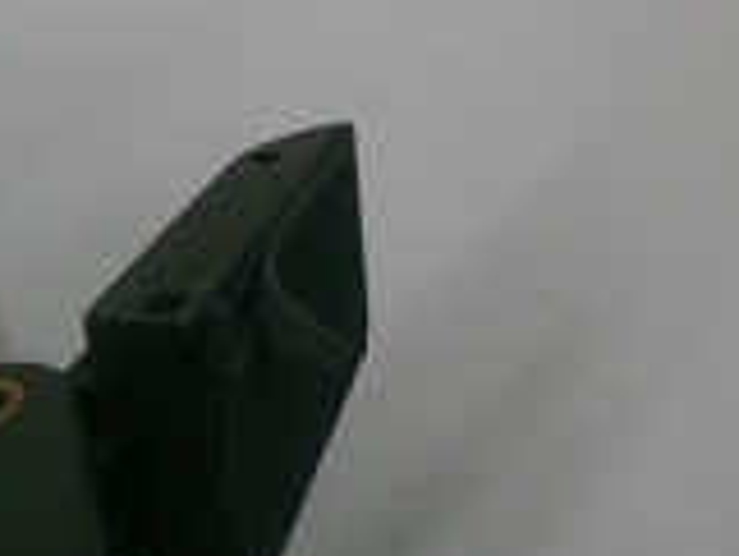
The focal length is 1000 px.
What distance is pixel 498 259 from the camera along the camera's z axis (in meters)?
0.172

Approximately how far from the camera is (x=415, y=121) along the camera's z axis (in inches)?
7.25

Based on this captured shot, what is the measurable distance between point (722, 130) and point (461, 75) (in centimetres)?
5.4

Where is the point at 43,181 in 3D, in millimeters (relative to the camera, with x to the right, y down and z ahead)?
(-51, -16, 174)

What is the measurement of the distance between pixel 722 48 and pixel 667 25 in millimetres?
13

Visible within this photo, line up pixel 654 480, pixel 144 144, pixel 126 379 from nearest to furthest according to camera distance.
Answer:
pixel 126 379 → pixel 654 480 → pixel 144 144

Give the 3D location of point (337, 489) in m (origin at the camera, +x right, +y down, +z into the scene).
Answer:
(-0.004, 0.031, 0.153)

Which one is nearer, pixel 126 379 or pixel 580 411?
pixel 126 379

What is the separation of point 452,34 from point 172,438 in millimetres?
136

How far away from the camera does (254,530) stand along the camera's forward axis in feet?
0.262

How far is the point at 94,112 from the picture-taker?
7.10 inches

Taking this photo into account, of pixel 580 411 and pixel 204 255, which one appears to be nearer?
pixel 204 255

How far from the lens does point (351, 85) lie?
0.187 meters

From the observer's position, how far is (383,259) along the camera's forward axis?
0.171 meters

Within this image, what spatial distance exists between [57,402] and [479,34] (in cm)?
14.0

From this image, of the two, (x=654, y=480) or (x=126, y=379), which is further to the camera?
(x=654, y=480)

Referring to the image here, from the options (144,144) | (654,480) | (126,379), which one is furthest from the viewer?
(144,144)

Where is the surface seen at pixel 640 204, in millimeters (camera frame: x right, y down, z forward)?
(50, -13, 180)

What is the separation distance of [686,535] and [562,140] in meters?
0.075

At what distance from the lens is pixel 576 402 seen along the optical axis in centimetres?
16.1

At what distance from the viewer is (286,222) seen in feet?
0.280

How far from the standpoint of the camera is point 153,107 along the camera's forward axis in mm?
182
